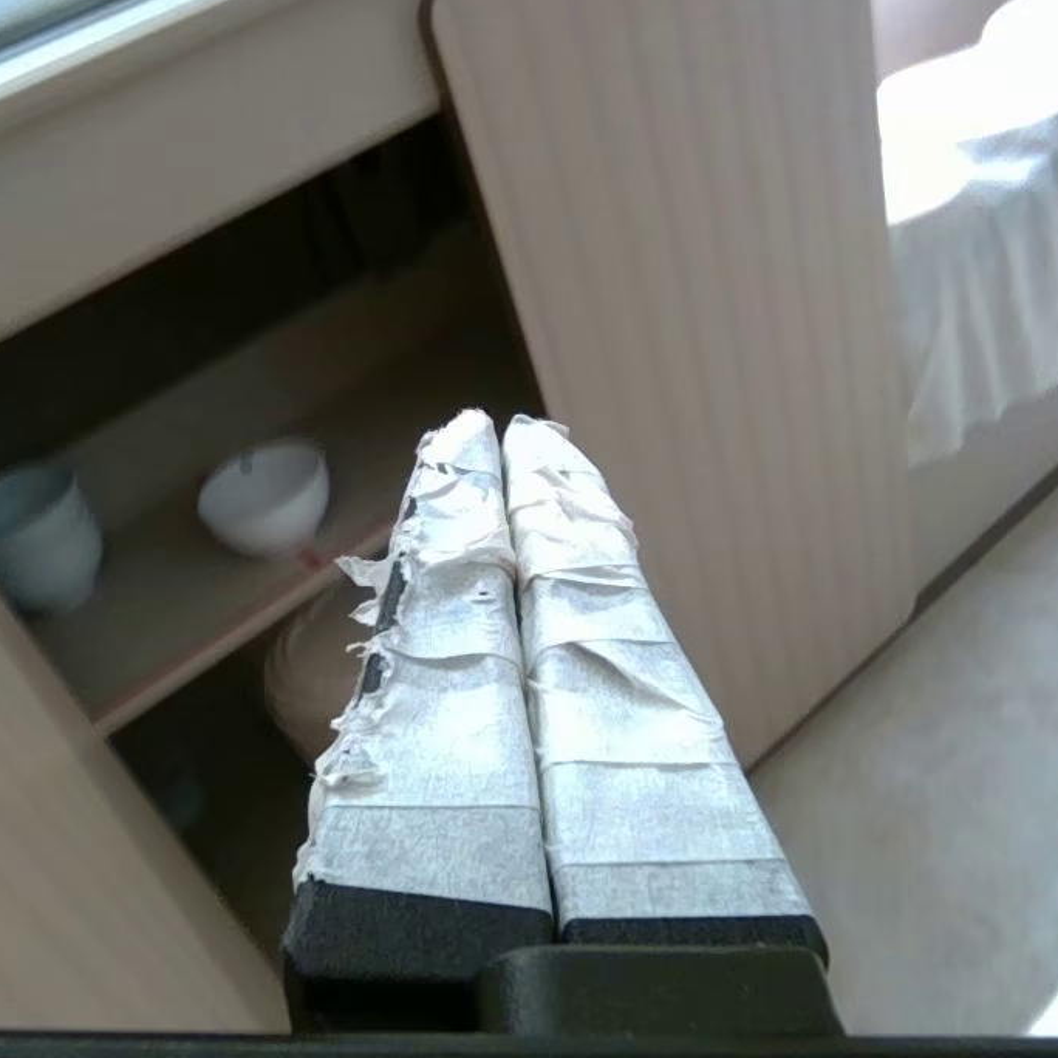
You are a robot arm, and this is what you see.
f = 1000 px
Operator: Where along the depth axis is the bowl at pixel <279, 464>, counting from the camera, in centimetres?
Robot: Somewhere near 90.8 centimetres.
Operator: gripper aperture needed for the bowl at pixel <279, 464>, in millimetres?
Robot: About 118 millimetres across.
